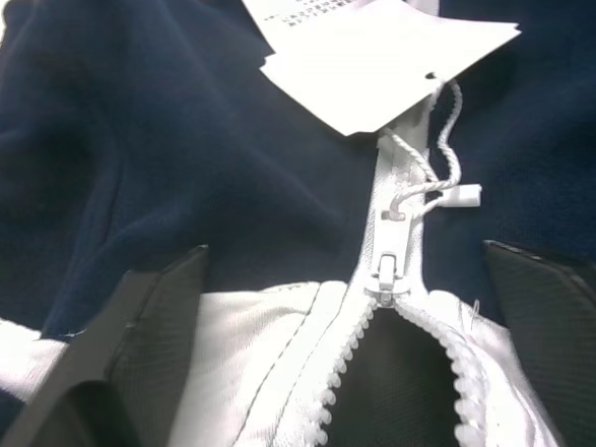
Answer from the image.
| greater camera distance (pixel <230, 361>, pixel <59, 53>) | Pixel <59, 53>. |
| pixel <238, 289>–pixel <265, 156> distance | 0.035 m. |
| pixel <265, 156> depth | 0.106 m. |
| pixel <238, 289> depth estimate | 0.104 m. |
| camera-to-pixel <200, 168> distance | 0.103 m. |
| pixel <183, 6> distance from lens | 0.136 m. |
| camera range to pixel <177, 256> | 0.089 m. |
